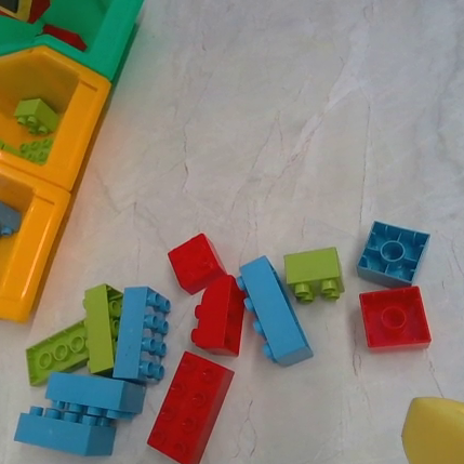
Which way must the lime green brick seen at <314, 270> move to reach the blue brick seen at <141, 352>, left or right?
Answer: left
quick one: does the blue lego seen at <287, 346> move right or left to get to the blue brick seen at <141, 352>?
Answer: left
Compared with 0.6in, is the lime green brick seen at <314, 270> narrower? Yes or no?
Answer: No
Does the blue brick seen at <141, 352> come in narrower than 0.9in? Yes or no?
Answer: No
